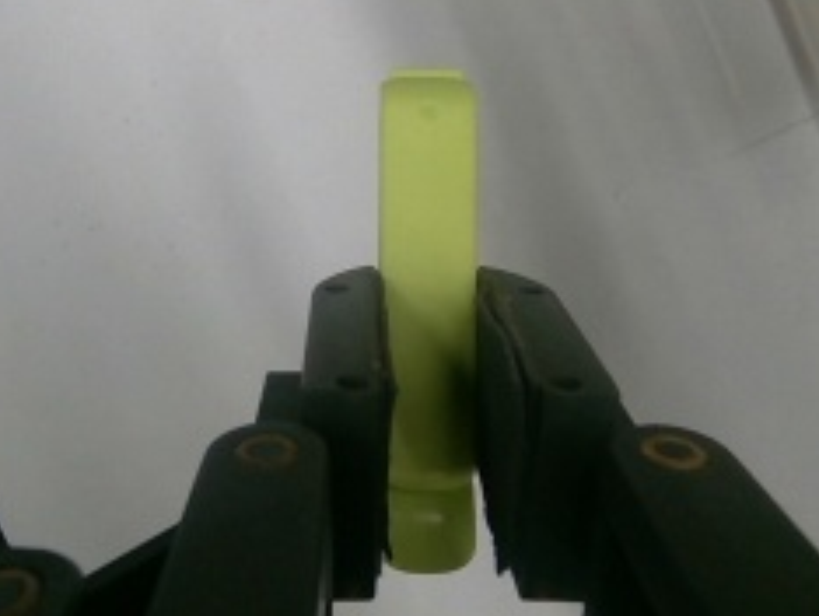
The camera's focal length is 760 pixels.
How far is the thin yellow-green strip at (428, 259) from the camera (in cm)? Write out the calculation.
Physical size ≈ 6.1 cm
Edges: (428, 71), (428, 572)
Size in the image = 572 - 71 = 501 px
Depth = focal length · physical size / size in the image = 760 · 6.1 / 501 = 9.3 cm
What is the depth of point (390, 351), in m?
0.091
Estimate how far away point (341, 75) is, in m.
0.187
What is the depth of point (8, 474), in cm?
20.2
